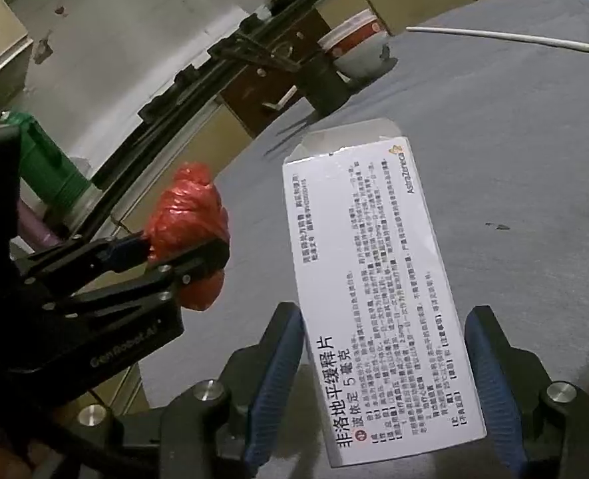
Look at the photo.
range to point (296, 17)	123.7 centimetres.
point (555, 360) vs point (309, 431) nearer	Point (555, 360).
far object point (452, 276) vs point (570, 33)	Point (570, 33).
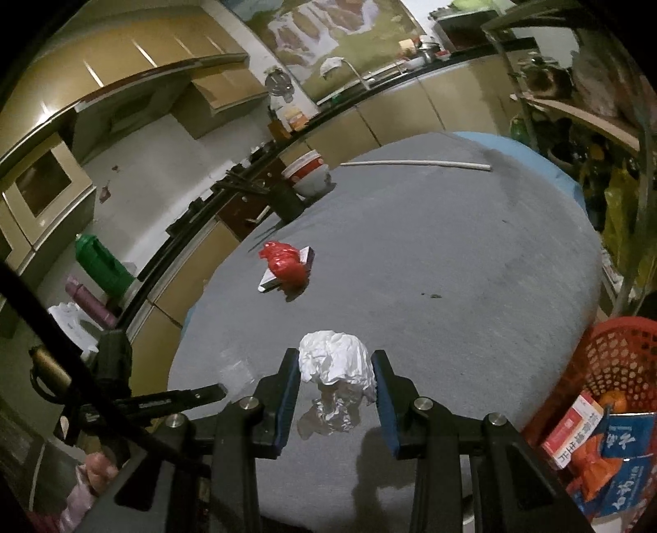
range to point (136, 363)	55.3 centimetres.
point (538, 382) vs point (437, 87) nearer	Point (538, 382).
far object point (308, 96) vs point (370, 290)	Point (308, 96).
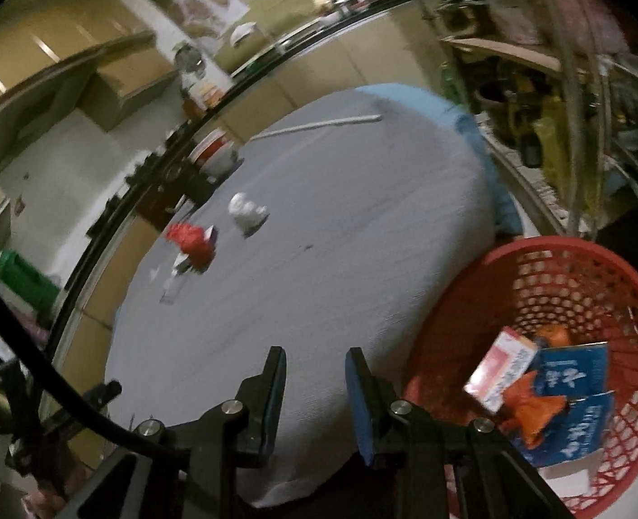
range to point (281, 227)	33.9 centimetres.
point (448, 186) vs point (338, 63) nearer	Point (448, 186).
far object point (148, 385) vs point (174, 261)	Point (174, 261).
